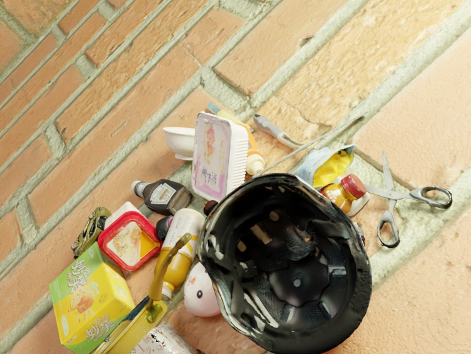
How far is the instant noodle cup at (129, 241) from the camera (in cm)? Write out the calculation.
Opposite edges: (108, 217), (148, 259)
Physical size parallel to the image plane ≈ 12.8 cm
Size in pixels = √((148 − 108)² + (259 − 217)²) = 58 px
Focal length ≈ 580 px
Distance from the camera = focal length × physical size / size in pixels = 580 × 12.8 / 58 = 128.0 cm
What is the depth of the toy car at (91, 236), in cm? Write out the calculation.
Opposite edges: (105, 207), (75, 259)
Physical size parallel to the image plane ≈ 14.1 cm
Size in pixels = √((105 − 75)² + (259 − 207)²) = 60 px
Distance from the camera = focal length × physical size / size in pixels = 580 × 14.1 / 60 = 136.3 cm
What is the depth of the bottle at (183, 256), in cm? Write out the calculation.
Opposite edges: (193, 208), (162, 298)
Physical size parallel to the image plane ≈ 18.7 cm
Size in pixels = √((193 − 162)² + (298 − 208)²) = 95 px
Distance from the camera = focal length × physical size / size in pixels = 580 × 18.7 / 95 = 114.2 cm
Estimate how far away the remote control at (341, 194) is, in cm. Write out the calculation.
Opposite edges: (326, 185), (358, 212)
Physical size parallel to the image plane ≈ 7.3 cm
Size in pixels = √((358 − 326)² + (212 − 185)²) = 42 px
Distance from the camera = focal length × physical size / size in pixels = 580 × 7.3 / 42 = 100.8 cm
